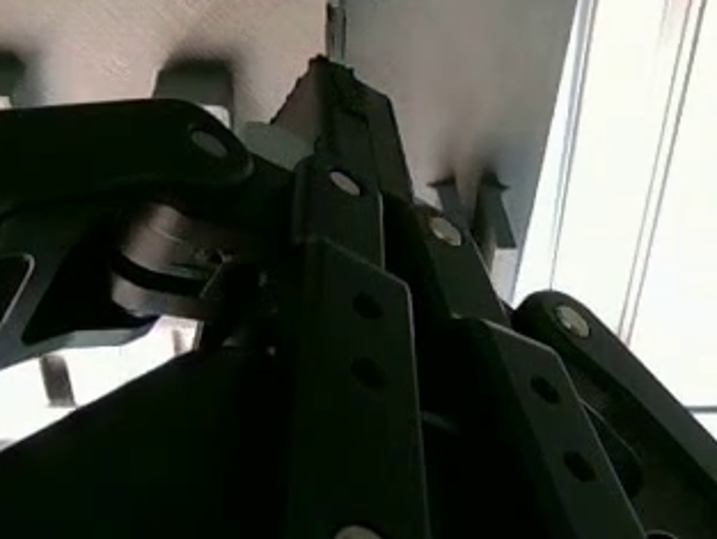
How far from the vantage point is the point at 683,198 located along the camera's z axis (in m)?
0.230

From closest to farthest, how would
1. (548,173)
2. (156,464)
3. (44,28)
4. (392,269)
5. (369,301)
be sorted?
(156,464), (369,301), (392,269), (44,28), (548,173)

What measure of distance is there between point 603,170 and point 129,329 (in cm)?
14.6

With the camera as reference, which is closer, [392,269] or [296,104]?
[392,269]

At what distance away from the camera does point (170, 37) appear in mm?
193

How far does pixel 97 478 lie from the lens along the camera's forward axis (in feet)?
0.234

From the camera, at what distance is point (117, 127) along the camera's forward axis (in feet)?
0.355

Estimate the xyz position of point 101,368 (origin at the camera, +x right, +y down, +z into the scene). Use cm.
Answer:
(-7.5, 2.9, 26.3)

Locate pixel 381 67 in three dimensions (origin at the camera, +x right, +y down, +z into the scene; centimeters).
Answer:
(0.5, -4.5, 20.0)

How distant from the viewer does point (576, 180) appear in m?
0.225

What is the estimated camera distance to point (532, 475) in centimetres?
8.6

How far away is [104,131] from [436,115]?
11.4 centimetres

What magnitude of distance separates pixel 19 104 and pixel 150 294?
10.8 cm

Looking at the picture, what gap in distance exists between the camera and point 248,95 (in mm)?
202

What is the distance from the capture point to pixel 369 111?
0.154 metres

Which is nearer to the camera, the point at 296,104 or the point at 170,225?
the point at 170,225

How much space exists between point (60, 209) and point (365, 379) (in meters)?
0.037

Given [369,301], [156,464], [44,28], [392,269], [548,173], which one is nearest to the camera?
[156,464]

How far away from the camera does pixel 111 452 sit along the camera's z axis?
0.074 m

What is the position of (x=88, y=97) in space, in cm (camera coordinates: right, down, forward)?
(-6.2, -3.9, 20.0)

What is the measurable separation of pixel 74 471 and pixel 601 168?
0.581 ft

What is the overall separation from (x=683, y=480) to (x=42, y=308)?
7.6cm

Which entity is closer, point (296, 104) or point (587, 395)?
point (587, 395)
